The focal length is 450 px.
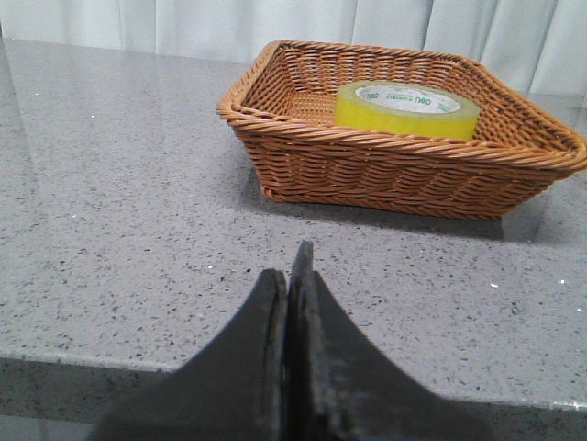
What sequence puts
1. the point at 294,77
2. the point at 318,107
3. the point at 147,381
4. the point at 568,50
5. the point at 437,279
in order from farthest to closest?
1. the point at 568,50
2. the point at 294,77
3. the point at 318,107
4. the point at 437,279
5. the point at 147,381

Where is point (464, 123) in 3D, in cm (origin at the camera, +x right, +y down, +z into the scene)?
(12.1, -5.4, 32.2)

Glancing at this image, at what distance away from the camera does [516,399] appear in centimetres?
18.6

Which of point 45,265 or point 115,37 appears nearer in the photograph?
point 45,265

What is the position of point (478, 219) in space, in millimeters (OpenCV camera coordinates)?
(131, 13, 321)

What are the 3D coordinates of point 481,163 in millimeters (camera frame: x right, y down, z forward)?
(111, -21, 268)

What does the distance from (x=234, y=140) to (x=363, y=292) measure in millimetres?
234

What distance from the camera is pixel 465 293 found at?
0.803 ft

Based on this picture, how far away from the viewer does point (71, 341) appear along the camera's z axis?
0.192 meters

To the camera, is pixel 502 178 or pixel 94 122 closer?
pixel 502 178

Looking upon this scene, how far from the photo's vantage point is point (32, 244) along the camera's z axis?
0.250m

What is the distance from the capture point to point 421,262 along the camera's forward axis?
268mm

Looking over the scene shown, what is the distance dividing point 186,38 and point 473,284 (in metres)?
0.627

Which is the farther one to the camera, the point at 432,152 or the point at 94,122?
the point at 94,122

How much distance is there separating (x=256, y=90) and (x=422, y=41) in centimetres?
44.7

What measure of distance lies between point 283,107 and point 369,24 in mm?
319

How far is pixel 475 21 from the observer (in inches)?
27.55

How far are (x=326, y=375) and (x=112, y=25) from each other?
0.780 m

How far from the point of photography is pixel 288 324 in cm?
10.7

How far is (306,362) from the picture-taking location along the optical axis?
79 millimetres

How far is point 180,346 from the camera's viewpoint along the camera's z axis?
0.637 feet

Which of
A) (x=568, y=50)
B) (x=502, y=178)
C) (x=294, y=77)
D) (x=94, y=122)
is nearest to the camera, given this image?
(x=502, y=178)

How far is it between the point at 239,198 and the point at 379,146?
0.110 metres
